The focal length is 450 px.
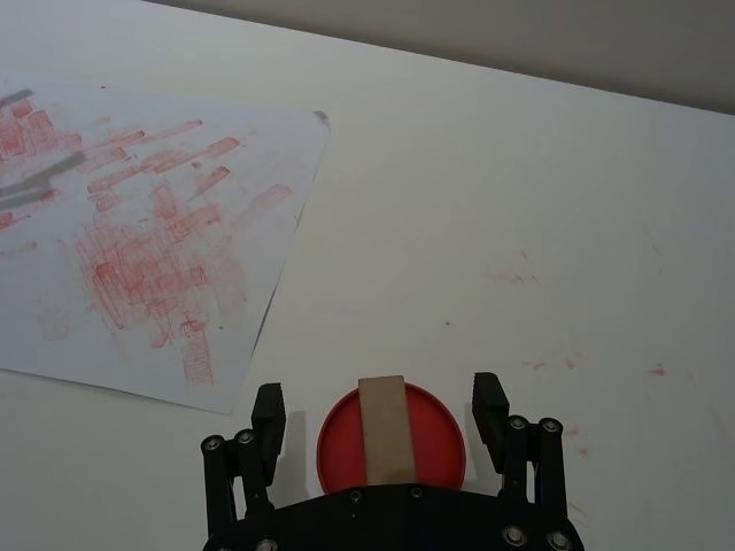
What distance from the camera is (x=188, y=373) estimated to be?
21.8cm

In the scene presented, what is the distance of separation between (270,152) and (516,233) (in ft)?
0.544

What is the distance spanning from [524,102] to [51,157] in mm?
323

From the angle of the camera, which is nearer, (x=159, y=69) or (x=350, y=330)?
(x=350, y=330)

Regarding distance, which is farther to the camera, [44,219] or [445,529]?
[44,219]

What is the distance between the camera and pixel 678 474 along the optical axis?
0.652 ft

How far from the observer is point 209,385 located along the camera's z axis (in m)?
0.216

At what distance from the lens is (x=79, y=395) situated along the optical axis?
21.2cm

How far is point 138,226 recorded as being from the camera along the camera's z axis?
263 mm

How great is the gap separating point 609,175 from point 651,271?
7.3cm

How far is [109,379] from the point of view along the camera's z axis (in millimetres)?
216

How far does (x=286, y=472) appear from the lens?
196mm

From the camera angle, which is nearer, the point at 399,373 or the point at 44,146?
the point at 399,373

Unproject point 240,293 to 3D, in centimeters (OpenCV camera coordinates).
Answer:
(-6.7, 0.9, 24.2)

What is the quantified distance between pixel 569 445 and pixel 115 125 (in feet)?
1.103

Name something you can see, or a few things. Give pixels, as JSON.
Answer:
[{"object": "wooden stamp", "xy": [386, 427]}]

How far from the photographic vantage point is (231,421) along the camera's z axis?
8.14 inches

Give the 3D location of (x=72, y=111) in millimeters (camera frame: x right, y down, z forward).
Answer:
(-205, -115, 314)
